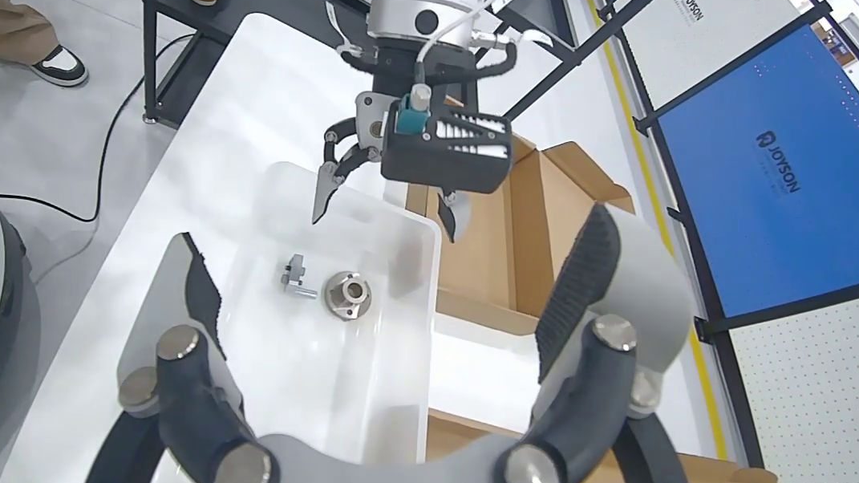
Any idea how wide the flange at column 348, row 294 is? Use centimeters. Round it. 5 centimeters
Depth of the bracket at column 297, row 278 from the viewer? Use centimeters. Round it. 40 centimeters
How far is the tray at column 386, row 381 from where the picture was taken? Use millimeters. 397 millimeters
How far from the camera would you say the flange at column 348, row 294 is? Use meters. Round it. 0.41 meters
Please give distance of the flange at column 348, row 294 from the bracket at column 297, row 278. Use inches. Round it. 2 inches
